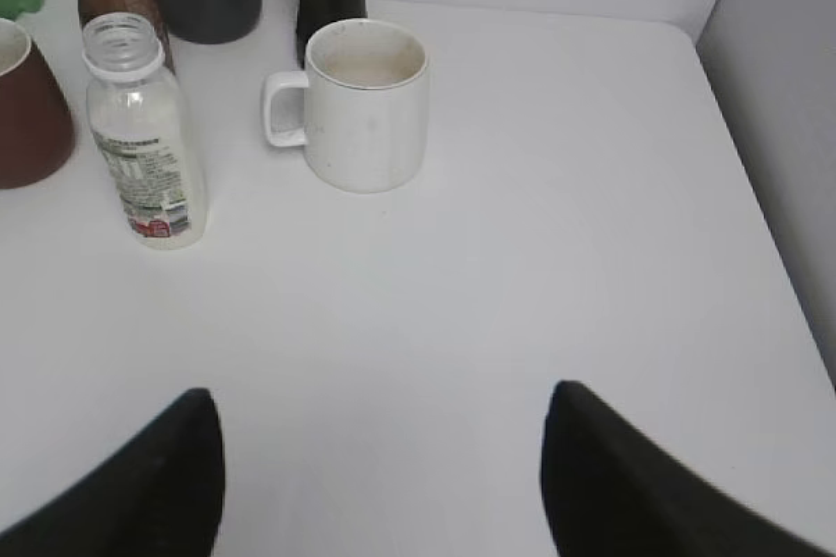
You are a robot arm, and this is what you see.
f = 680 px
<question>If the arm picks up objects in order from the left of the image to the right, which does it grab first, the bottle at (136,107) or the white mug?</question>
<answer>the bottle</answer>
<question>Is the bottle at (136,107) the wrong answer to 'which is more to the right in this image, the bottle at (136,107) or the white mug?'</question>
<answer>yes</answer>
